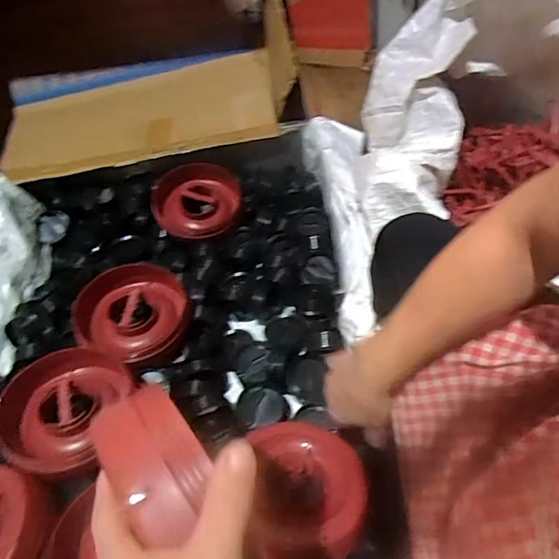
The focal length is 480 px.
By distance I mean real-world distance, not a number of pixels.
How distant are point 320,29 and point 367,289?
0.490 metres

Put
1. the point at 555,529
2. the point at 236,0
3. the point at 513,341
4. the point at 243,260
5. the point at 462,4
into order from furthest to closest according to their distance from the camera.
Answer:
the point at 236,0 > the point at 243,260 > the point at 462,4 > the point at 513,341 > the point at 555,529

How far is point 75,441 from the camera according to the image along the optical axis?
1.927 feet

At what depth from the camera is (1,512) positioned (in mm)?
501

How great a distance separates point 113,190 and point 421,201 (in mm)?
601

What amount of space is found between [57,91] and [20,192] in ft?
0.856

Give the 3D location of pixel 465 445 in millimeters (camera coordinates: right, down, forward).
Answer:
(160, 142, 414)

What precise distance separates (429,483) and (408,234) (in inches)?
10.73

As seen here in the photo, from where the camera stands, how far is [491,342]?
440mm

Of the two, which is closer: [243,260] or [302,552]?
[302,552]

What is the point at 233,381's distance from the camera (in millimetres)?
725

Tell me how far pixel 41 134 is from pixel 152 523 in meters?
0.919

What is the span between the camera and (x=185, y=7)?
3.659ft

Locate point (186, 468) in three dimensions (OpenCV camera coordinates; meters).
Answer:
(-0.050, 0.101, 0.258)

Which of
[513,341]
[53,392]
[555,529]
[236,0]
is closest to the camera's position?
[555,529]

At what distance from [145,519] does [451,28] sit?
0.742 metres

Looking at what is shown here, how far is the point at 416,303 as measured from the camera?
1.375 feet

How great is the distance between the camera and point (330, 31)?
2.635 feet

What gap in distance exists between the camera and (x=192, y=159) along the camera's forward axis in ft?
3.079

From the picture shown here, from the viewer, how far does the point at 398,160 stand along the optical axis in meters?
0.661

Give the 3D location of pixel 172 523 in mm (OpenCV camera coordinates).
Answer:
(-52, 120, 238)

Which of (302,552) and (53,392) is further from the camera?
(53,392)

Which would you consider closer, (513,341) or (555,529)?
(555,529)
